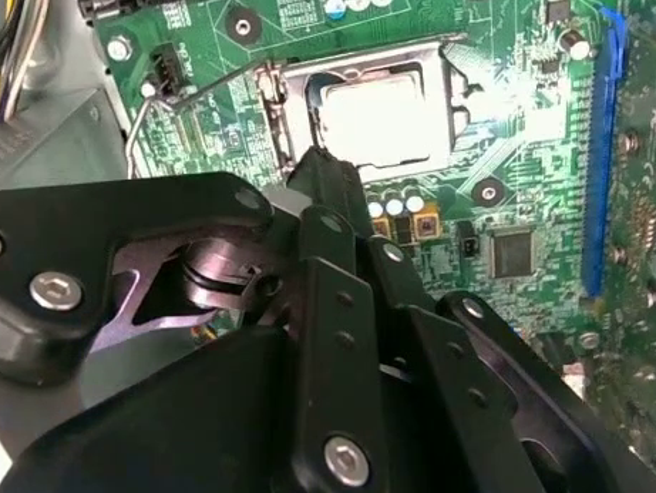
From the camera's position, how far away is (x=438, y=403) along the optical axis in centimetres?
8.5

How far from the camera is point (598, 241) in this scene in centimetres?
21.2

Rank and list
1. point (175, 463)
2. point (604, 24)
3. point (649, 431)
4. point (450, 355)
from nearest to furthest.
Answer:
point (175, 463) → point (450, 355) → point (604, 24) → point (649, 431)

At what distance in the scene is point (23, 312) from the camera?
6.5 centimetres

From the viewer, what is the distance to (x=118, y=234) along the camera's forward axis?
85 mm

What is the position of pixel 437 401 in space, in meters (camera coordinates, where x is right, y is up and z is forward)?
(0.016, -0.023, 0.085)

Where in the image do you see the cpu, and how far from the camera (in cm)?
(379, 118), 19.3 cm

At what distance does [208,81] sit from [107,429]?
15.4 centimetres

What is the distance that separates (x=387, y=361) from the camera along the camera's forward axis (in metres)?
0.103

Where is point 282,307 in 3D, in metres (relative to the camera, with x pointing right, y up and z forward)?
(-0.008, -0.011, 0.100)

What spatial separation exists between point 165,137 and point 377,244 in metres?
0.112

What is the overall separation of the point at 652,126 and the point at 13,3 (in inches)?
7.62

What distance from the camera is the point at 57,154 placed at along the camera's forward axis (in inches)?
6.65

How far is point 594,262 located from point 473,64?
0.090 metres

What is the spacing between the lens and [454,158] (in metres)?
0.207

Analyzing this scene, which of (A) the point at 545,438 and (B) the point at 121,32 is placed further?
(B) the point at 121,32

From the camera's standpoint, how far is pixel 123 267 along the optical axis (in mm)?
89

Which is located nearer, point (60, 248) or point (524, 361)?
point (60, 248)
